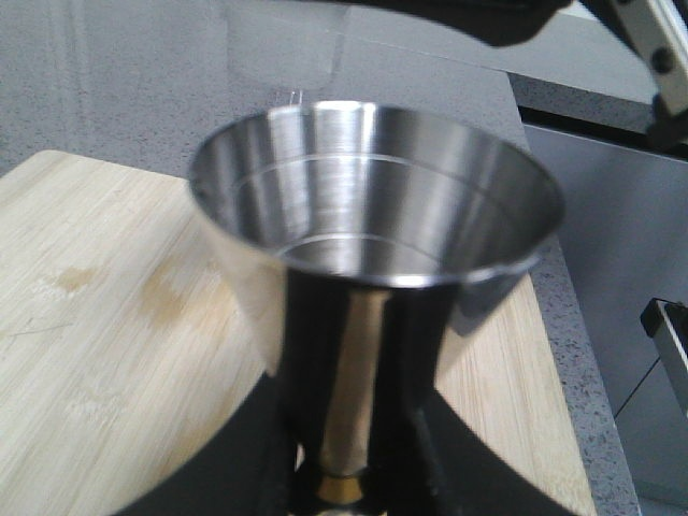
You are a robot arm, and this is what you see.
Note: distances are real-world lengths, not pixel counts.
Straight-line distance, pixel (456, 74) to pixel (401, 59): 7 cm.
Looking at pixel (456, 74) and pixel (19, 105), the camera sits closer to pixel (19, 105).
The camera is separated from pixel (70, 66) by 45 cm.
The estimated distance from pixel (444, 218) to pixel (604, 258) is 79 cm.
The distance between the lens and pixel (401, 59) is 65 cm.
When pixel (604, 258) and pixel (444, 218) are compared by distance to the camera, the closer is pixel (444, 218).
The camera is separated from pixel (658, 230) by 74 cm.
